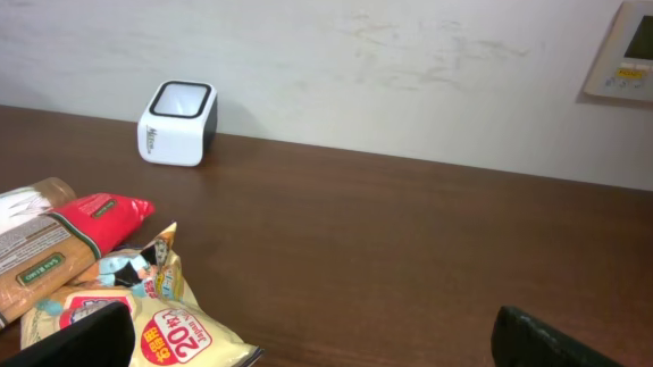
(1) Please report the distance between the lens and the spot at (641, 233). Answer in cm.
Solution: approx. 51 centimeters
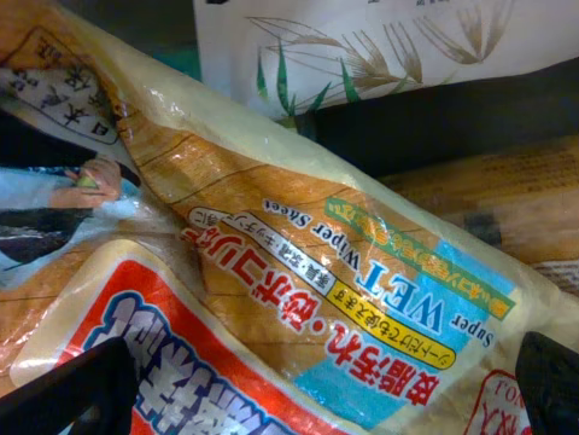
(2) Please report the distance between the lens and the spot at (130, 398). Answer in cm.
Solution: approx. 10 centimeters
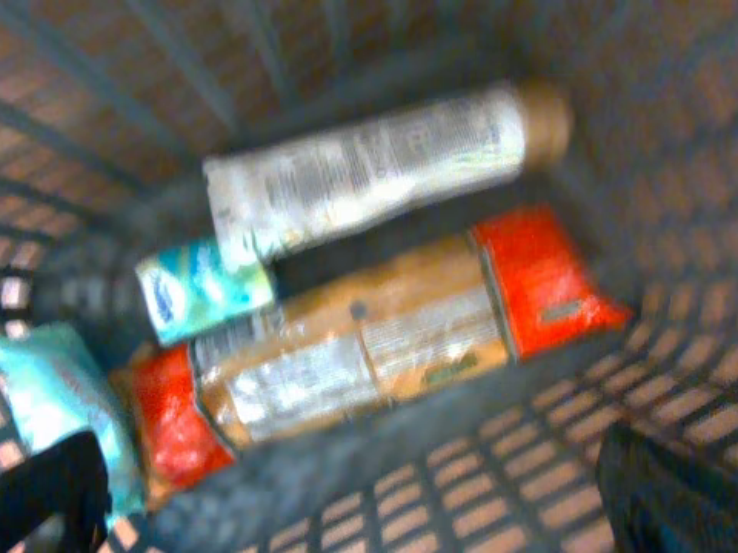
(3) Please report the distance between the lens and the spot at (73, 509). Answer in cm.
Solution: approx. 8 centimeters
